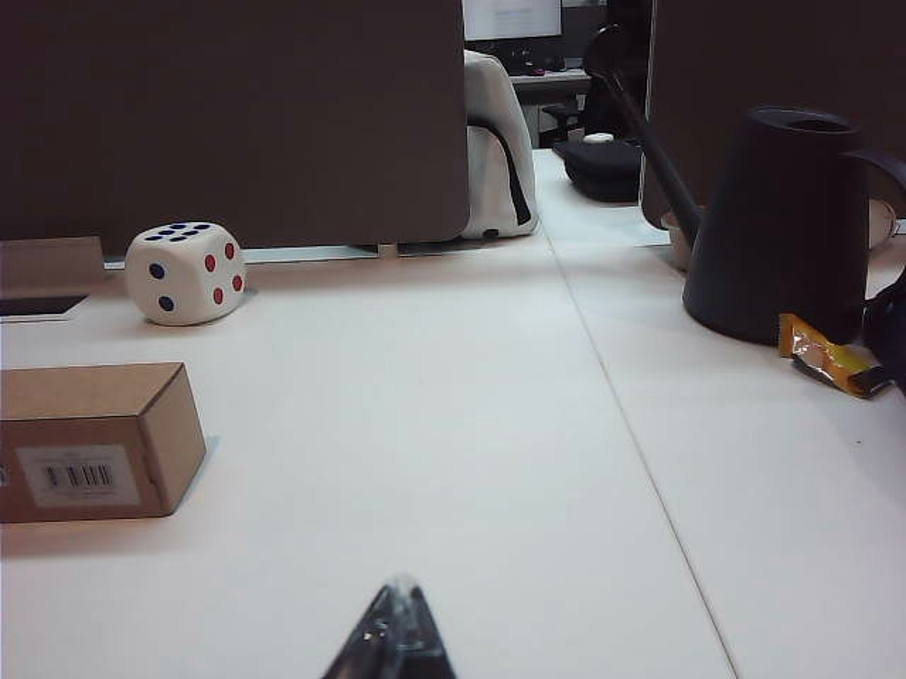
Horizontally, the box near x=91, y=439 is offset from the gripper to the left.
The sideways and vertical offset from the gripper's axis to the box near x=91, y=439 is 7.6 inches to the left and 5.7 inches down.
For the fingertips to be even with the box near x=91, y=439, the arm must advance 7.9 inches.
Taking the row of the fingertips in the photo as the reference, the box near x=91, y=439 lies above it.
